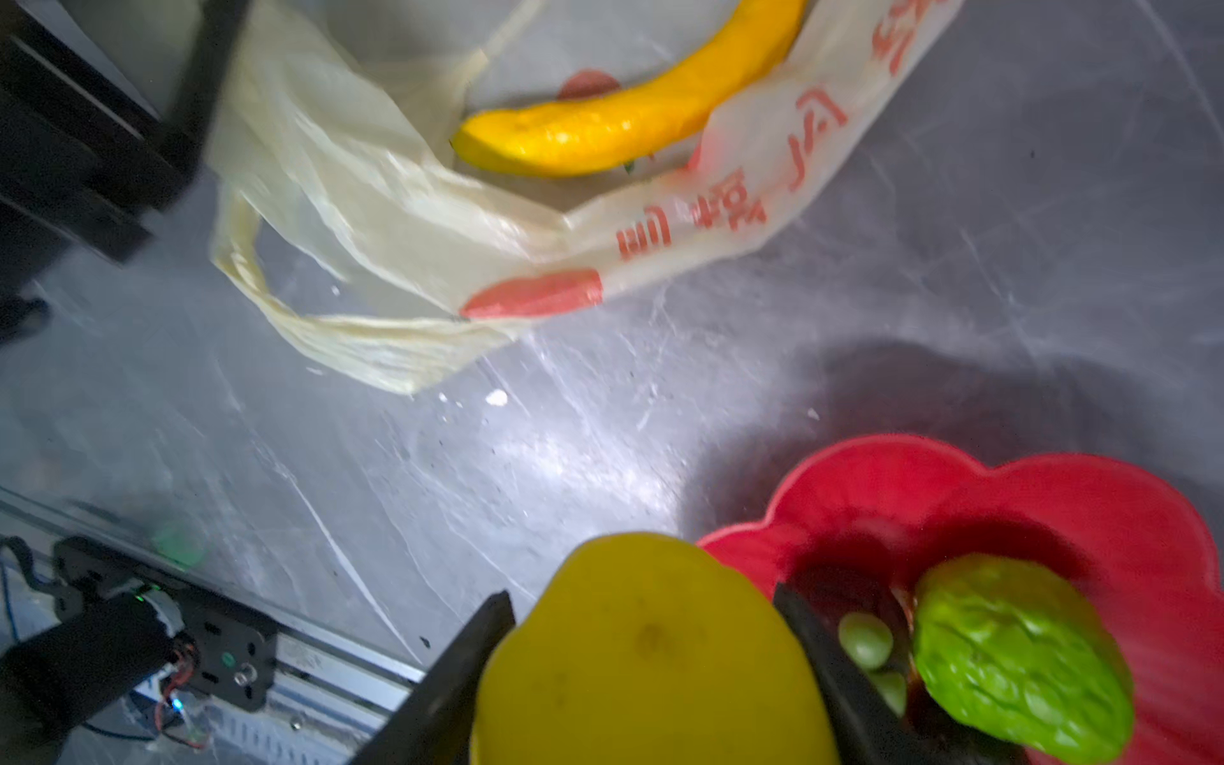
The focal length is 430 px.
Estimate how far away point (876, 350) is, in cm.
21.1
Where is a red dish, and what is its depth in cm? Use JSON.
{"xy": [1059, 503], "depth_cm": 17.9}
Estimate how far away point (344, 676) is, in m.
0.31
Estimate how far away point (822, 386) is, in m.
0.22
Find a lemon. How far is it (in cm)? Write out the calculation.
Pixel: (649, 663)
Edge pixels: (496, 648), (802, 648)
Size in the image = 802 - 496 = 306 px
Actual size ≈ 5.1 cm
Distance from the camera = focal length * actual size / size in the image = 430 * 5.1 / 306 = 7.2 cm
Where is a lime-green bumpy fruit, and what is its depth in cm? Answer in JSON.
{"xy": [1019, 656], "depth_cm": 16.0}
